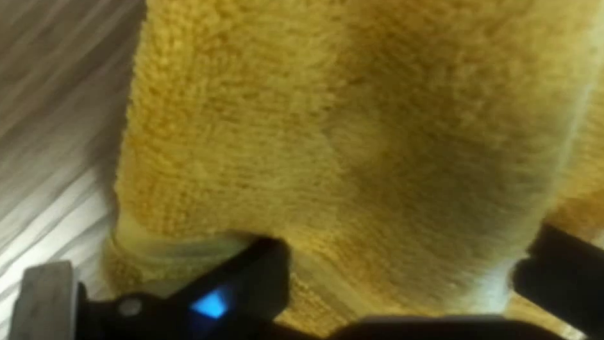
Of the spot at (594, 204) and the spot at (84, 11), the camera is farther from the spot at (594, 204).
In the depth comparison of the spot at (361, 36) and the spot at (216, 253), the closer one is the spot at (361, 36).
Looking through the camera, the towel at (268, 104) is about 11.1 cm away.
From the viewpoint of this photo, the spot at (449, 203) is 12.0 cm away.
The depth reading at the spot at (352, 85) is 11.2 cm.
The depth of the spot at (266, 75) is 10.8 cm.
